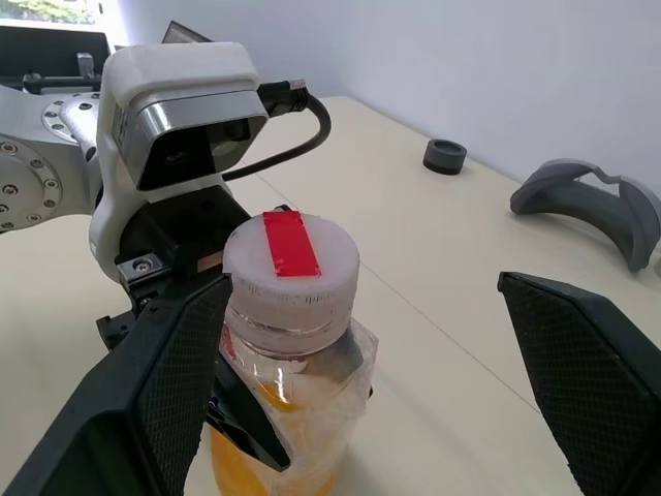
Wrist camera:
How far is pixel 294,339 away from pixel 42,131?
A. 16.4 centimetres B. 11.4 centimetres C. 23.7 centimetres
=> A. 16.4 centimetres
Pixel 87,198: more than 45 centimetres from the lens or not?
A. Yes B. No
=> B. No
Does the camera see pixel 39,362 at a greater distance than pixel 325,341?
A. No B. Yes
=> B. Yes
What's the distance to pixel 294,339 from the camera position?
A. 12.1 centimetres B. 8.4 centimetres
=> A. 12.1 centimetres
